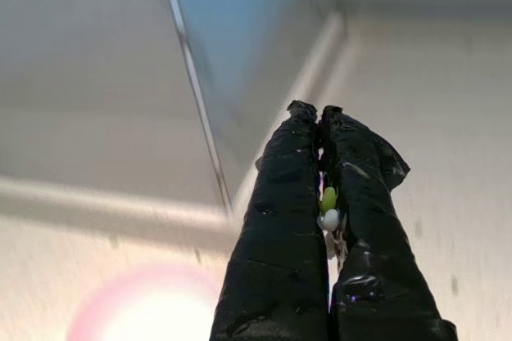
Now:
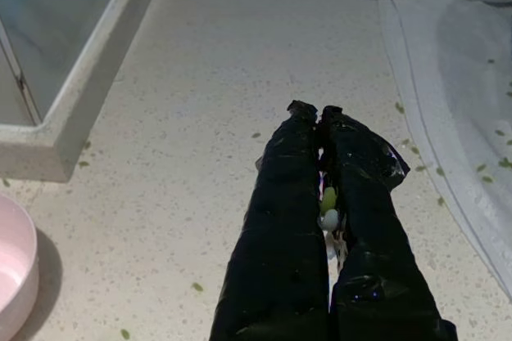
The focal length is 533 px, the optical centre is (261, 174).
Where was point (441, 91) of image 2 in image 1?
out of view
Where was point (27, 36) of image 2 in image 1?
[228, 140]
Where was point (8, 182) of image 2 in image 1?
[200, 257]
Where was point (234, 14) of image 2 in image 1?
[400, 107]
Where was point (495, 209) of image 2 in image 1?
out of view
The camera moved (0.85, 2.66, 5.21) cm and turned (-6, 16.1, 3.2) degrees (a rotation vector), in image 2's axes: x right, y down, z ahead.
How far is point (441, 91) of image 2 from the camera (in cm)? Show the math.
In image 1: out of view, so can't triangulate
Depth by eye ≈ 48.7 cm
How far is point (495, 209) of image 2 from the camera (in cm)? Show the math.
In image 1: out of view, so can't triangulate
Depth by eye ≈ 39.4 cm
